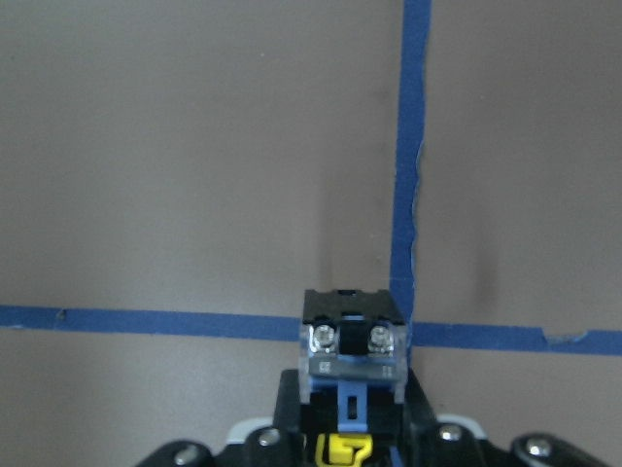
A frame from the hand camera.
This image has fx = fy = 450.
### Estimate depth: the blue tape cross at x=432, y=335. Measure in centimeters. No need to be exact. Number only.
18

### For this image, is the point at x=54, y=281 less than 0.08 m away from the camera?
no

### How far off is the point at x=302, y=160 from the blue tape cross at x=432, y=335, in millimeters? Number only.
85

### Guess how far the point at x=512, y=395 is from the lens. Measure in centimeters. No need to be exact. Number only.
18

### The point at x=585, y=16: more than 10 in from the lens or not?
no

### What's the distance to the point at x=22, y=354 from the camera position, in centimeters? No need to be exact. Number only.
19

